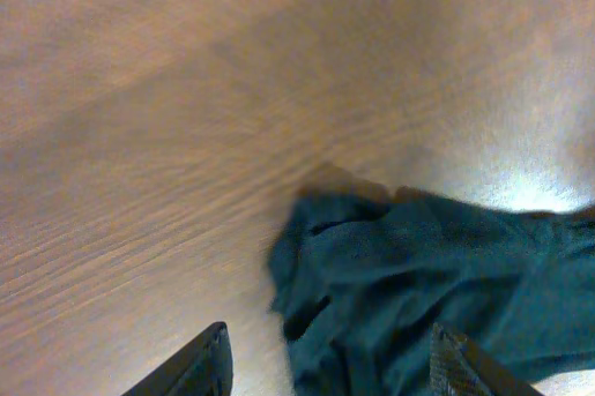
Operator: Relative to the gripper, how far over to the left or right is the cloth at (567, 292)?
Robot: 16.8 cm right
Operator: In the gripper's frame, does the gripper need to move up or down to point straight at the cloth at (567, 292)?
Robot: down
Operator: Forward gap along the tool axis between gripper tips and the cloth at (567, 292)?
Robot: 14.3 cm
